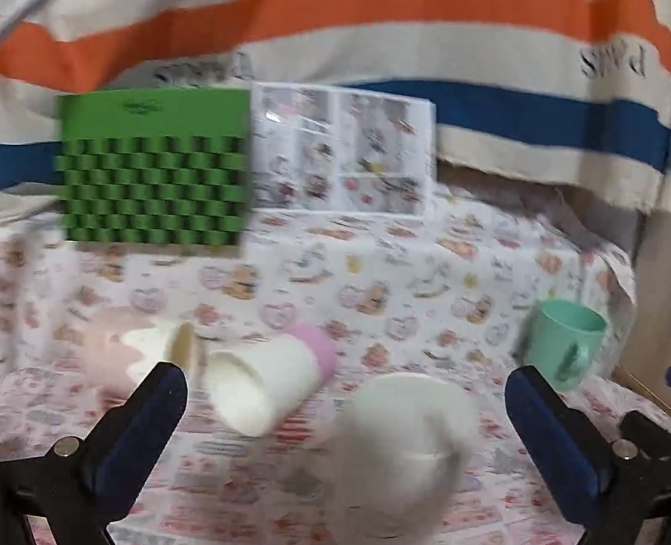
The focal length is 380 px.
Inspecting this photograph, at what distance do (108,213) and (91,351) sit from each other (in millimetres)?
120

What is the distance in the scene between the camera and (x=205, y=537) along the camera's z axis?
195mm

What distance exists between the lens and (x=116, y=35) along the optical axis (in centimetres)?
27.2

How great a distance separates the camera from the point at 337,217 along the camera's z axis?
16.40 inches

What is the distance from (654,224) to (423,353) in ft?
1.24

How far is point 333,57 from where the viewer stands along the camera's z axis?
1.315 feet

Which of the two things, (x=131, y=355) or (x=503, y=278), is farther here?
(x=503, y=278)

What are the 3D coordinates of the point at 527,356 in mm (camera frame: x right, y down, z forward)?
(231, 104, 409)

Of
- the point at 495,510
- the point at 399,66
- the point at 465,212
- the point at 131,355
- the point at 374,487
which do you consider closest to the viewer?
the point at 374,487

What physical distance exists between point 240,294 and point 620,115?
441 mm

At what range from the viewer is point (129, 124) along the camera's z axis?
25.4 centimetres

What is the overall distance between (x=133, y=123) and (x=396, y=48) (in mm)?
328

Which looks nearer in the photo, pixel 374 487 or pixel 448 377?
pixel 374 487

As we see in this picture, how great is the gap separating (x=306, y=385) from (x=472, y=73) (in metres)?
0.40

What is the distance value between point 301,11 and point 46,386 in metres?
0.50

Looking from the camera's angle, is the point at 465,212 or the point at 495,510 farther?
the point at 465,212

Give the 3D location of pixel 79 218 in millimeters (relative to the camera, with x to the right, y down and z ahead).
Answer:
(-227, -46, 277)

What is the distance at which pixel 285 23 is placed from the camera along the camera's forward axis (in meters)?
0.38

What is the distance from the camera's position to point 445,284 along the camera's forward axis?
390mm

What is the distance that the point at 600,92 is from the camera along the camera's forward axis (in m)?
0.33

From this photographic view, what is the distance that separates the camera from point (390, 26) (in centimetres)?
38.8

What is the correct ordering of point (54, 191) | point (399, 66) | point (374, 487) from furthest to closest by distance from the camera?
1. point (399, 66)
2. point (54, 191)
3. point (374, 487)

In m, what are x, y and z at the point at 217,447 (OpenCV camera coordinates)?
(-0.098, 0.145, 0.277)
